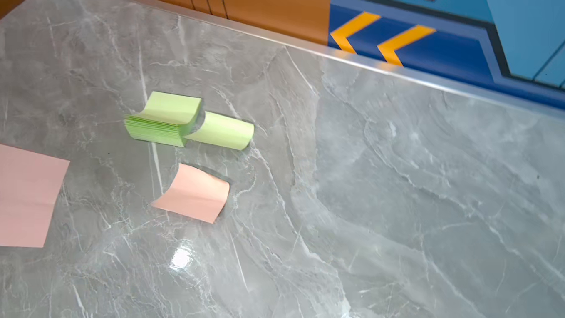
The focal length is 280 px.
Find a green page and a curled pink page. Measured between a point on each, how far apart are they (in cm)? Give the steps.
Green page: pixel (224, 131), depth ~ 38.7 cm
Curled pink page: pixel (196, 195), depth ~ 35.5 cm
Offset across the image ~ 8.5 cm
Depth offset = 38.7 - 35.5 = 3.2 cm
Distance = sqrt(offset across the image**2 + depth offset**2) = sqrt(8.5**2 + 3.2**2) = 9.1 cm
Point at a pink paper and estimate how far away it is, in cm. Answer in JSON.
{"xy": [19, 176], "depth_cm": 23.3}
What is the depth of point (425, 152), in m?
0.382
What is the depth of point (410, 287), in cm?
30.8
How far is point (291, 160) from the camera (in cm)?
37.9
